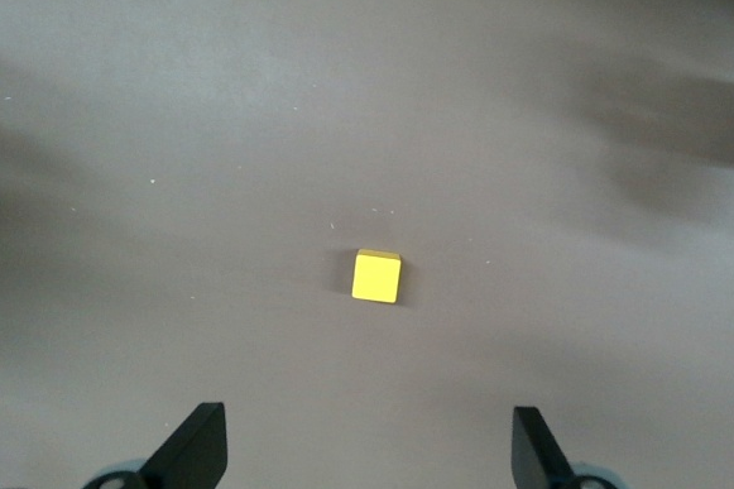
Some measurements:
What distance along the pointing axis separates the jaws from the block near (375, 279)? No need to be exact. 38 centimeters
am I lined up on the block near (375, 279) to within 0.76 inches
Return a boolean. false
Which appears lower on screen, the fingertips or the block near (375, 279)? the fingertips
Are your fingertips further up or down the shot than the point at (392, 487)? up
